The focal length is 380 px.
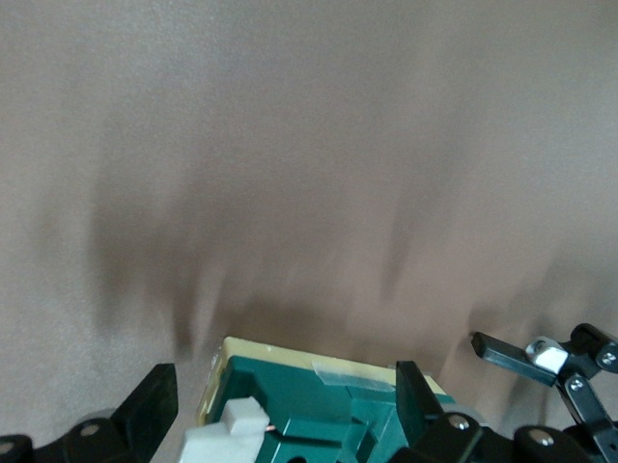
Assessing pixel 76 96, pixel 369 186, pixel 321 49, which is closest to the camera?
pixel 76 96

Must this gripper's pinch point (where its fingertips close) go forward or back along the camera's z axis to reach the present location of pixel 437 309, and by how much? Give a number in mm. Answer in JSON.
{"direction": "forward", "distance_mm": 37}

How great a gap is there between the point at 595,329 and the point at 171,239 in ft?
0.700

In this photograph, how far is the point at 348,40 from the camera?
0.152 m

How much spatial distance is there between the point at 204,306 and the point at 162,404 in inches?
1.62

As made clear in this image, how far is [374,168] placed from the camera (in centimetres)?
16.9

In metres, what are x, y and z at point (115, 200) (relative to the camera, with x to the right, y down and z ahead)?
(-0.074, -0.012, 0.140)

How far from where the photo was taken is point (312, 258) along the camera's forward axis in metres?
0.171

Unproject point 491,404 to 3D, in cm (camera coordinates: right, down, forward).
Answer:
(11.4, 10.8, 23.3)

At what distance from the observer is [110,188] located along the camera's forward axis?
139 mm

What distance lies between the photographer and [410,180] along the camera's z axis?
0.578 feet

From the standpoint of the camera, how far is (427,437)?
9.6cm

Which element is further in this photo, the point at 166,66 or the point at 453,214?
the point at 453,214

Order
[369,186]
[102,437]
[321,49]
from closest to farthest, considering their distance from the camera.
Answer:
[102,437], [321,49], [369,186]

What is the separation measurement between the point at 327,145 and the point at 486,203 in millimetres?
92

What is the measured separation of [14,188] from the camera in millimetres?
130

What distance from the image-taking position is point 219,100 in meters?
0.143

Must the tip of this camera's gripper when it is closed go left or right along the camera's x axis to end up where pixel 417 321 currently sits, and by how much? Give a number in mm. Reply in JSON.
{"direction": "right", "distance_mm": 67}

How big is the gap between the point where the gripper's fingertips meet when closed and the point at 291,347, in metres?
0.016

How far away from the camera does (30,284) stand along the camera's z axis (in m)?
0.139

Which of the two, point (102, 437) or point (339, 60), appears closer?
point (102, 437)

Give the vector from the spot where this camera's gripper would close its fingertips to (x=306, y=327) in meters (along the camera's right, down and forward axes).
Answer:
(0.009, -0.015, 0.015)

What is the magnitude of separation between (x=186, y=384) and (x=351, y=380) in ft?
0.244

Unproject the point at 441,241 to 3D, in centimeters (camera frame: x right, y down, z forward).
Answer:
(6.7, 0.4, 19.0)

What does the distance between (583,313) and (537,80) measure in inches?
6.00

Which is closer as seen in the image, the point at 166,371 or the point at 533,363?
the point at 166,371

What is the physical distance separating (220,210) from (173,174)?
0.023 metres
